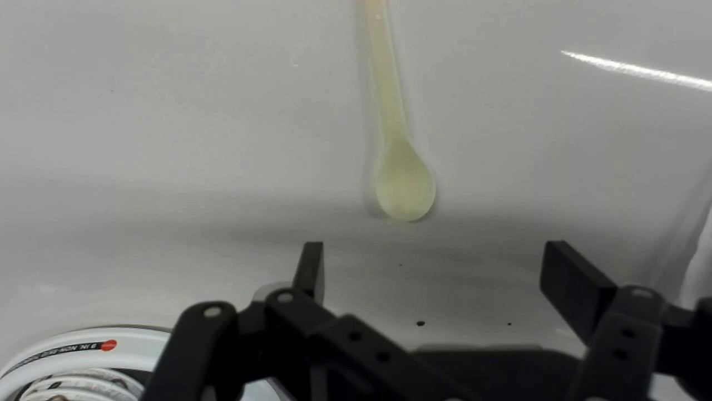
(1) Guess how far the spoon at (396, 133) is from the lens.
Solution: The spoon at (396, 133) lies at roughly 240 millimetres from the camera.
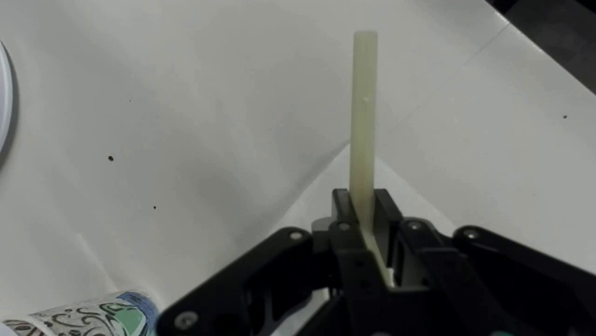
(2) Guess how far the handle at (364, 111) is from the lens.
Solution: The handle at (364, 111) lies at roughly 164 millimetres from the camera.
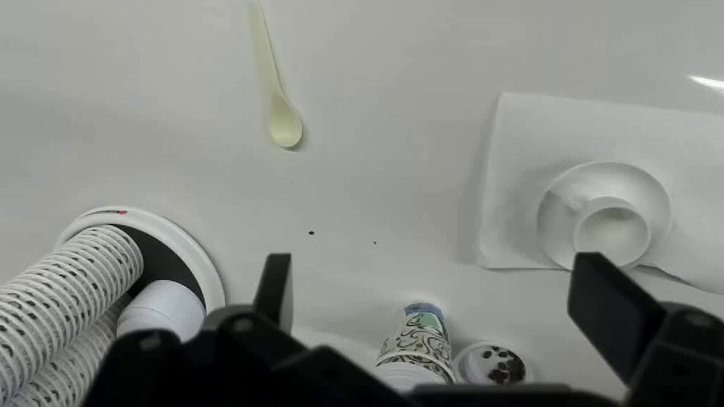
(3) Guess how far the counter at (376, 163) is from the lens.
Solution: The counter at (376, 163) lies at roughly 541 millimetres from the camera.
